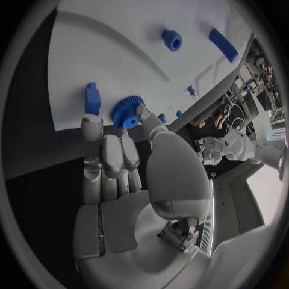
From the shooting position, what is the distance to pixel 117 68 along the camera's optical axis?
7.0cm

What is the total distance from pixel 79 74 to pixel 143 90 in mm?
89

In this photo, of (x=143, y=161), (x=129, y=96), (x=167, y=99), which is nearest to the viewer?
(x=129, y=96)

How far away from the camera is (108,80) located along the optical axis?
0.077 meters

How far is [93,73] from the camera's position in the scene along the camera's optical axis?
61 millimetres

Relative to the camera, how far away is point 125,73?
7.9 cm

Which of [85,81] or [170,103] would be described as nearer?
[85,81]

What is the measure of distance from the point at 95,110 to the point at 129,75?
0.053 m

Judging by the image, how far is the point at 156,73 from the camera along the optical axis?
0.099 meters

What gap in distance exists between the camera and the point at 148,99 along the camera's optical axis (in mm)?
139

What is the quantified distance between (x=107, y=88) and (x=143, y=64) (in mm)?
49

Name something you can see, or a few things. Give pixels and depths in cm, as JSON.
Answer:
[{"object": "gear", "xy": [128, 112], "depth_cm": 12.5}]

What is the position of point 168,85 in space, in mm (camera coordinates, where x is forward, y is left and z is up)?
(129, -47, 86)

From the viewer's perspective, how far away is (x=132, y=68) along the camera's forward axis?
7.8 cm

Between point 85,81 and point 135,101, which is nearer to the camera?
point 85,81

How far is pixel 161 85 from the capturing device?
0.402ft

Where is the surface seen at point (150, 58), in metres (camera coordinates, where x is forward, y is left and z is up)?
(0.076, -0.010, 0.082)

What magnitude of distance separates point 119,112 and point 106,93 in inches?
1.41
